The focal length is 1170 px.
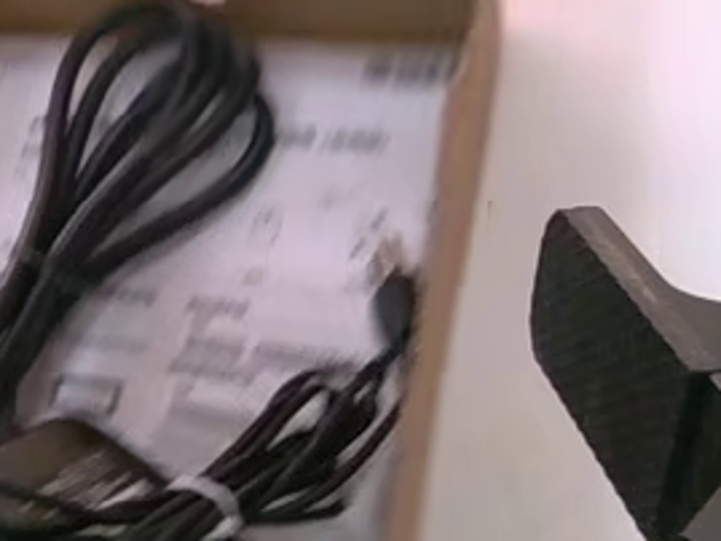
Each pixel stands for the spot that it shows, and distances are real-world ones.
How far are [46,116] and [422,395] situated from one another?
0.508 ft

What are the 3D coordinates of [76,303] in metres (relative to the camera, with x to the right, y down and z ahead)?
(-0.084, 0.010, 0.340)

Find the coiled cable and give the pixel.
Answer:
(151,121)

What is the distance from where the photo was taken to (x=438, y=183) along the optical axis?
0.308 metres

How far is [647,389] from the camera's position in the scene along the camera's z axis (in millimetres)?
138

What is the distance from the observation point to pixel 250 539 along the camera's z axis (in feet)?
1.001

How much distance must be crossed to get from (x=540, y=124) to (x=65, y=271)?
5.49 inches

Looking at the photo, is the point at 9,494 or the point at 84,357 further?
the point at 84,357

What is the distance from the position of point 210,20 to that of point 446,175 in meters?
0.101

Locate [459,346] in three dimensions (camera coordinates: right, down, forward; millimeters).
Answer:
(24, 19, 320)

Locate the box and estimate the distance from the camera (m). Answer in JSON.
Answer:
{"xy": [451, 186], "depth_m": 0.312}

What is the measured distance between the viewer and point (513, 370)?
0.314m

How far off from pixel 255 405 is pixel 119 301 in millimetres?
53

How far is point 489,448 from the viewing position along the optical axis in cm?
30.7

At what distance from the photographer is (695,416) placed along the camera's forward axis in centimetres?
13.2

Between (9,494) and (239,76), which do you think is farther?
(239,76)

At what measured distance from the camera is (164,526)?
244 millimetres

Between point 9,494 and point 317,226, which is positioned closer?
point 9,494

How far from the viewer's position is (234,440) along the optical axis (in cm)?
31.5
